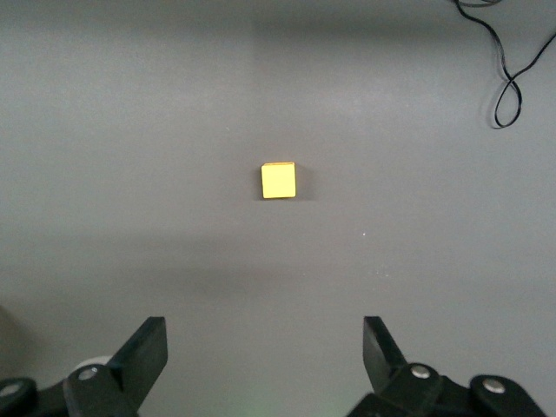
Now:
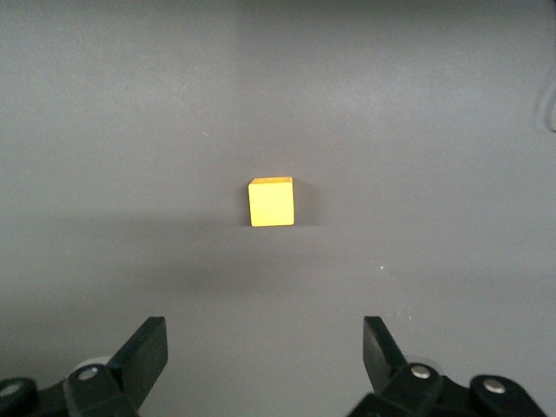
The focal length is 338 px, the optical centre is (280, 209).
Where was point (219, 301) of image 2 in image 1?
[236, 260]
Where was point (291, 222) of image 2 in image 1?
[293, 195]
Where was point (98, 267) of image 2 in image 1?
[141, 232]
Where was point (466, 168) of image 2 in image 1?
[428, 155]
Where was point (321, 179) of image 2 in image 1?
[316, 164]
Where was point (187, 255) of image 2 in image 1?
[211, 223]
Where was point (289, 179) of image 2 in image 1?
[292, 163]
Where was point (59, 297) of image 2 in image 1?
[110, 257]
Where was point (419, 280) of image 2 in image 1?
[393, 244]
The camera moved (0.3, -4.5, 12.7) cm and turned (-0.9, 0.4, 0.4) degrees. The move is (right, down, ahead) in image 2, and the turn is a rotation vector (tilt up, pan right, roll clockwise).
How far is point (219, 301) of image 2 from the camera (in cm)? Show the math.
Match in image 1: (236, 260)
Lens distortion: small
Without the rotation = (236, 260) rotated by (0.9, -0.4, -0.4) degrees = (234, 255)
Shift in y = 255 - 301 = -46 px
Pixels from centre = 255 - 209 = 46 px
Depth = (focal length * move down - pixels from centre * move ahead) / shift = (338 * (-4.5) - 46 * 12.7) / (-46) = (-1521 - 584.2) / (-46) = -2105.2 / (-46) = 45.8 cm
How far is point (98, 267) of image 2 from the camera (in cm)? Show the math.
Match in image 1: (141, 232)
Lens distortion: small
Without the rotation = (141, 232) rotated by (0.9, -0.4, -0.4) degrees = (139, 228)
Shift in x = 139 - 98 = 41 px
Pixels from centre = 139 - 280 = -141 px
Depth = (focal length * move right - pixels from centre * move ahead) / shift = (338 * 0.3 - (-141) * 12.7) / 41 = (101.4 - (-1790.7)) / 41 = 1892.1 / 41 = 46.1 cm
